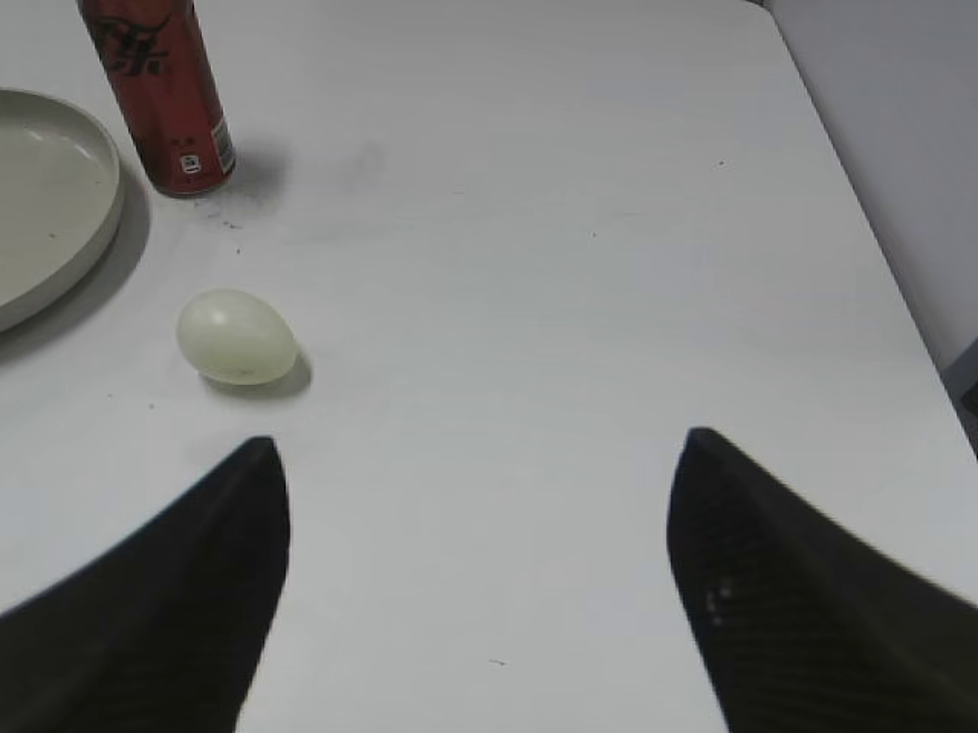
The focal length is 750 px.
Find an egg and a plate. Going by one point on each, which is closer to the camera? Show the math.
Egg: pixel (233, 336), depth ≈ 35.0 cm
Plate: pixel (58, 156), depth ≈ 45.9 cm
Depths: 35.0 < 45.9
Answer: egg
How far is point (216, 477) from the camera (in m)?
0.101
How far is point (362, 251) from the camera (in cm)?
44.8
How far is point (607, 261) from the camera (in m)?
0.448
